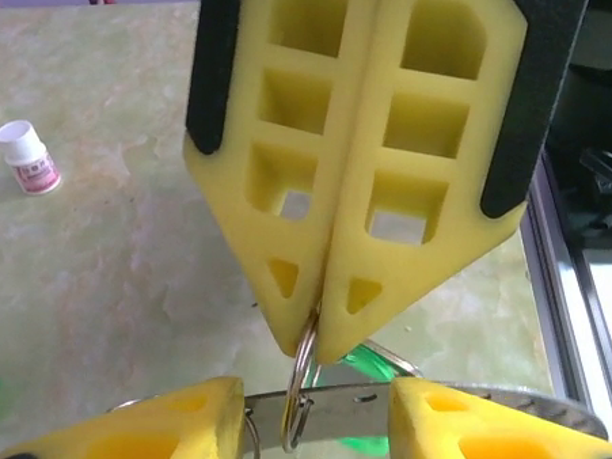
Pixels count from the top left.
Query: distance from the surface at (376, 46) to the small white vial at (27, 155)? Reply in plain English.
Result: Just about 0.370 meters.
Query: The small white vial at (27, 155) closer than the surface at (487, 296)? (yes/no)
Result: no
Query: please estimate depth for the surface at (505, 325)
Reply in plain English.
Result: Approximately 0.293 meters.
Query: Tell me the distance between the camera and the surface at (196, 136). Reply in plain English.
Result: The camera is 0.083 meters from the surface at (196, 136).
